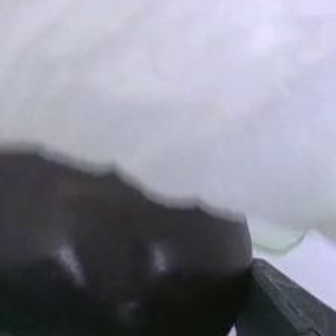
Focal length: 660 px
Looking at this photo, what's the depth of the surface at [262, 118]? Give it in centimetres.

22.1cm.

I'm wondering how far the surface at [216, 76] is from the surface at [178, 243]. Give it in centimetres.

11.0cm.

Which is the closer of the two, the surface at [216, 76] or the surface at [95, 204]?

The surface at [95, 204].

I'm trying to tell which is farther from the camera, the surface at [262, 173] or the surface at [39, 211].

The surface at [262, 173].

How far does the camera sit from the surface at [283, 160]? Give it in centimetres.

21.7cm.

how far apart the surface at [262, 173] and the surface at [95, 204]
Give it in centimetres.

10.3cm.

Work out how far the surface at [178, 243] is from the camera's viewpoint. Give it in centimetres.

12.4cm.

